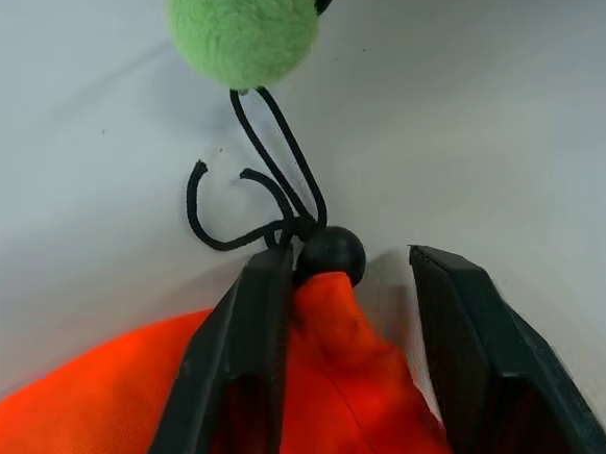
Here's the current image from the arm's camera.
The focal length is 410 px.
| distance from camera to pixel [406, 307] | 98 millimetres |
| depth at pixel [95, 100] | 127 millimetres |
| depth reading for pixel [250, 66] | 90 millimetres |
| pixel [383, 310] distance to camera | 97 millimetres |
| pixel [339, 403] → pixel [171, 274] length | 52 millimetres |
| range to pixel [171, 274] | 105 millimetres |
